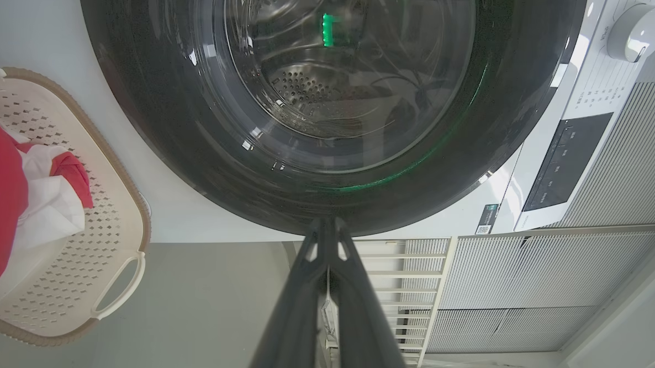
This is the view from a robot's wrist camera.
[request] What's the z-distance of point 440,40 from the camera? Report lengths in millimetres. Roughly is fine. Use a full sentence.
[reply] Point 440,40 appears at a camera distance of 320 mm.
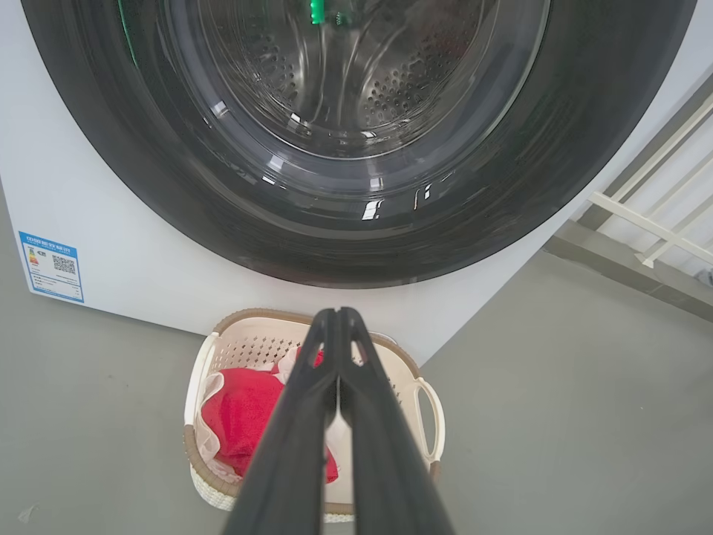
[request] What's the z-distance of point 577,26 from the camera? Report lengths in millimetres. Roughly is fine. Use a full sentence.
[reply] Point 577,26 appears at a camera distance of 282 mm.
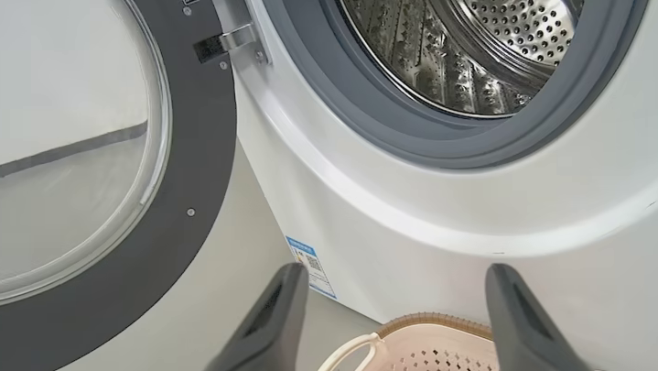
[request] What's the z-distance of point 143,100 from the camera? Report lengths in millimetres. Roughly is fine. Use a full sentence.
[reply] Point 143,100 appears at a camera distance of 478 mm.
